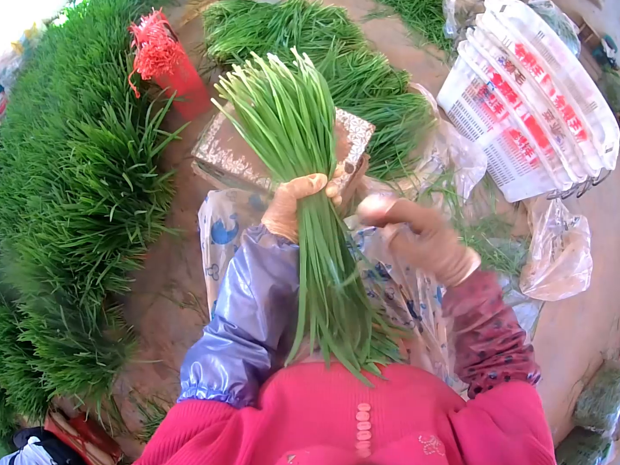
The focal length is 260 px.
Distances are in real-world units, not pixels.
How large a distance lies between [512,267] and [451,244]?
0.866 m

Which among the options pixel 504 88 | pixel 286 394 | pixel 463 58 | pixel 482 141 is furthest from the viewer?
pixel 482 141

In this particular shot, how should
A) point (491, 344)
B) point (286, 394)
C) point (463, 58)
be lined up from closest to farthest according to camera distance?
point (286, 394) → point (491, 344) → point (463, 58)

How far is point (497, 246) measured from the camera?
0.856 metres

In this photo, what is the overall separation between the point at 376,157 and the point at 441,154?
0.267 metres

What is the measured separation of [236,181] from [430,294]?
0.565 metres

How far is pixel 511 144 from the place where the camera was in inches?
28.48

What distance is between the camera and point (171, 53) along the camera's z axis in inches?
21.91

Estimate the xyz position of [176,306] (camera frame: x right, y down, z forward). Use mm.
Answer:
(-486, 276, 850)

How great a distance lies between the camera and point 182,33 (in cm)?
106.4

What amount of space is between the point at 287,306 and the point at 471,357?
0.282m

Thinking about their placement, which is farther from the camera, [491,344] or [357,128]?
[357,128]

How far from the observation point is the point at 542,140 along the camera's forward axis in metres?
0.600

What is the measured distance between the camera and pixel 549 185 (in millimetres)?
663

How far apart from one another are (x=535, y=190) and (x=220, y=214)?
109.3 centimetres

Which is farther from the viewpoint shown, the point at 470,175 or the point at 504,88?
the point at 470,175

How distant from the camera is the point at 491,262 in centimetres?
86.1

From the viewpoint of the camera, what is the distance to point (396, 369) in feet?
0.884

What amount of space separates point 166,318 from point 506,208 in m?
1.466

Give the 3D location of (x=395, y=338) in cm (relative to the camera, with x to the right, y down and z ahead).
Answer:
(12.7, 15.8, 35.3)

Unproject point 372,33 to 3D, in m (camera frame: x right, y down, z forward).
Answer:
(0.340, -1.049, 1.067)

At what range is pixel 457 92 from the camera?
0.830m

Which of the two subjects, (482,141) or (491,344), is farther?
(482,141)
